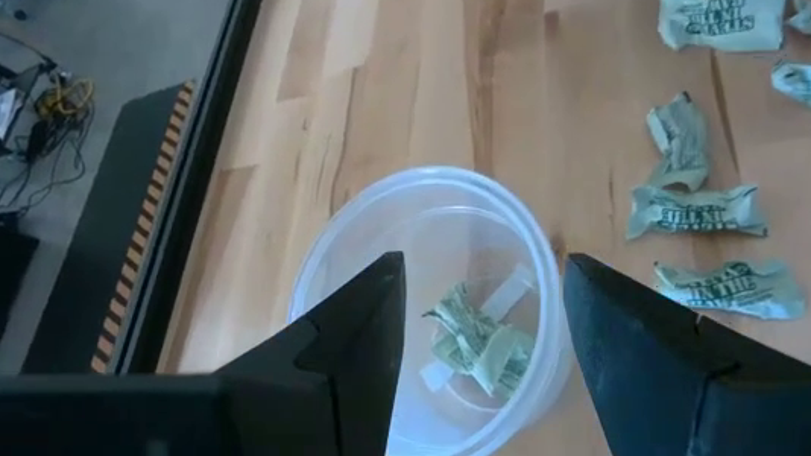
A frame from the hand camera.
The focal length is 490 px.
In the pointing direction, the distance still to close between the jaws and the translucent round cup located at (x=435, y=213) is 0.087 m.
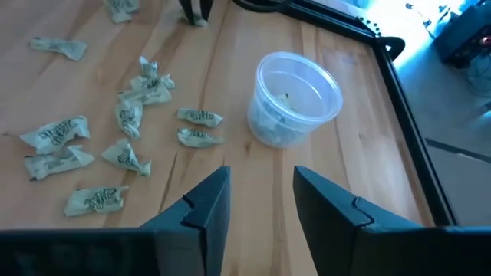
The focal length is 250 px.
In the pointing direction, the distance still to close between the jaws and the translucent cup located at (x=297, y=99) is 0.244 m.
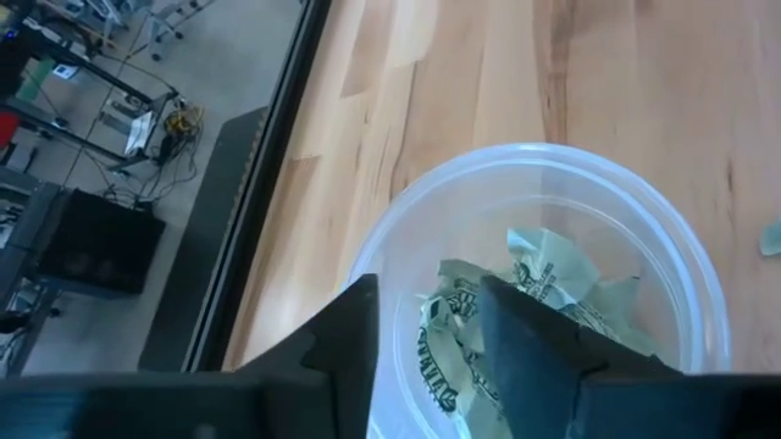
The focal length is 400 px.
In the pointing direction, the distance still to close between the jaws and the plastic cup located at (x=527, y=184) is 0.025 m.
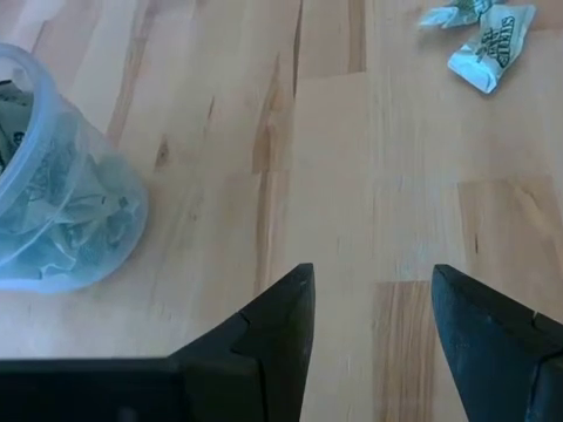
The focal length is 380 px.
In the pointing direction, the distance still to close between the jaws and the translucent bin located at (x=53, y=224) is 0.049 m.
